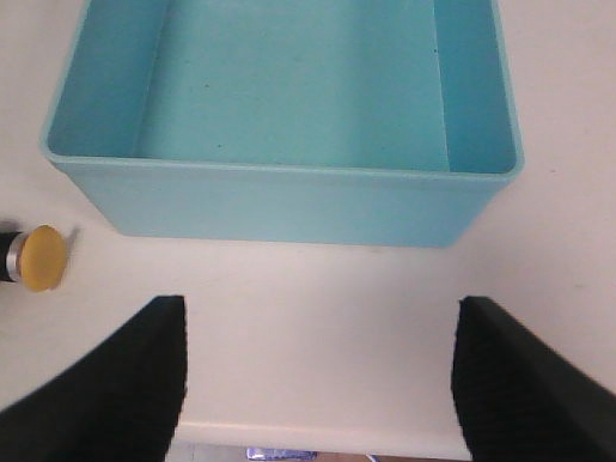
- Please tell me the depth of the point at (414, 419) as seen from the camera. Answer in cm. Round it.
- ~34 cm
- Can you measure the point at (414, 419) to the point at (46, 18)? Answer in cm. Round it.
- ~40 cm
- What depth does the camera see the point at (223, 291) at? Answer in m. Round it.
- ~0.37 m
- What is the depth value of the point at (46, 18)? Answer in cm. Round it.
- ~46 cm
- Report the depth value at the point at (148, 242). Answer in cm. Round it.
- ~38 cm
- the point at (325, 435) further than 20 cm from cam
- yep
